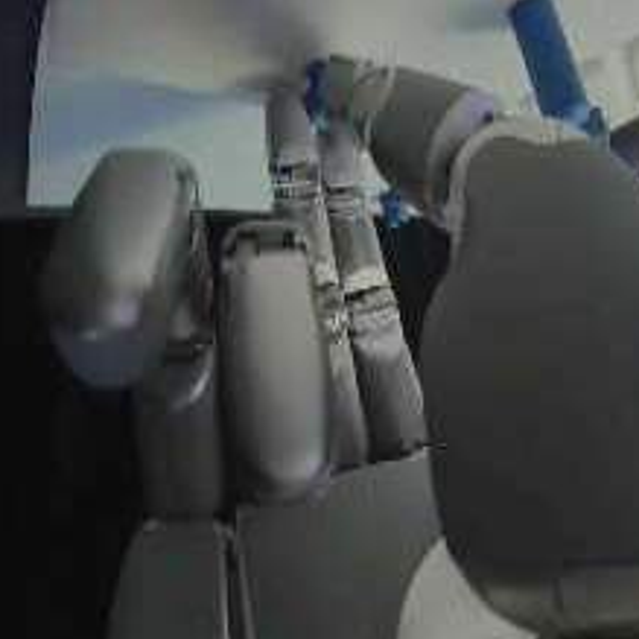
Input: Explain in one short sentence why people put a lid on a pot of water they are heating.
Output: A lid keeps heat and steam in, so the water boils sooner.
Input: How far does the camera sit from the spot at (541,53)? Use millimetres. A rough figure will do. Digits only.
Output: 92
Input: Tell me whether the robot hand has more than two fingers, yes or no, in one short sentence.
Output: Yes, the robot hand has more than two fingers.
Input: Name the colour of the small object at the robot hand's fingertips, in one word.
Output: Blue.
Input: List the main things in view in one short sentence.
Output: A grey robotic hand, some blue parts, a pale surface and a dark area are in view.
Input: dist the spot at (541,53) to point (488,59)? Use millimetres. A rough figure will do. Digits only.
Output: 57
